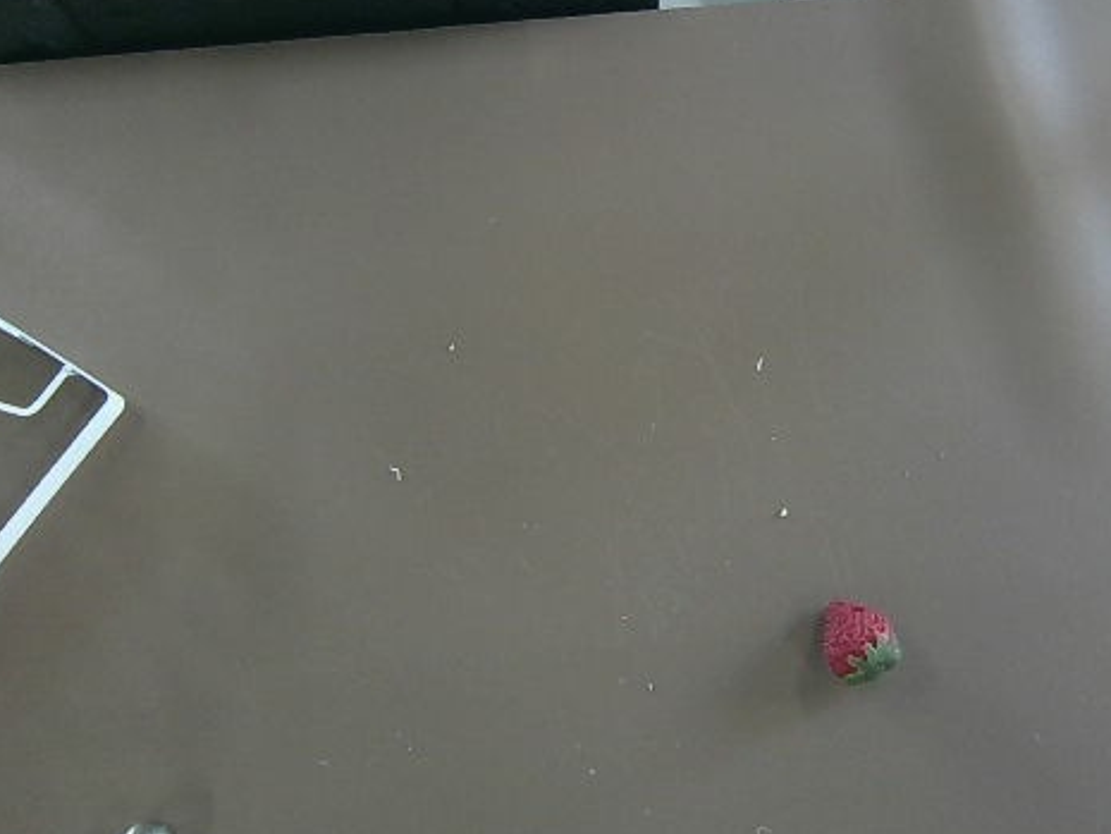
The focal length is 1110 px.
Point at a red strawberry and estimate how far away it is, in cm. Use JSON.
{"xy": [861, 646], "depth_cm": 46.7}
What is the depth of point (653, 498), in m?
0.512
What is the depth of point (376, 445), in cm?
51.1
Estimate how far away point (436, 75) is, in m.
0.577
